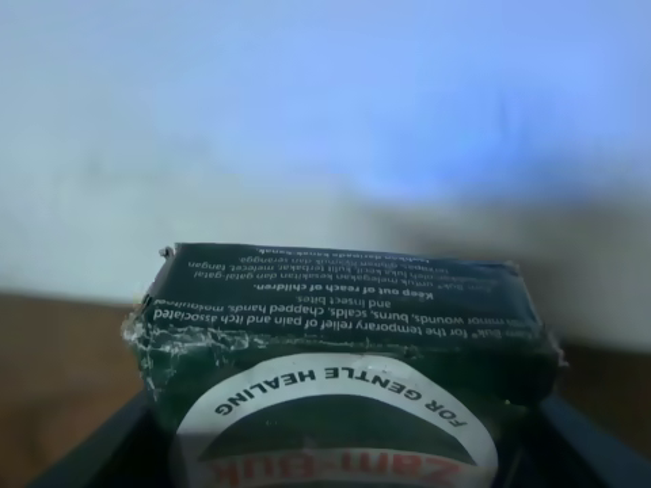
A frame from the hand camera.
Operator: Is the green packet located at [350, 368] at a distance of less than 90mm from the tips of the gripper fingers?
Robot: yes
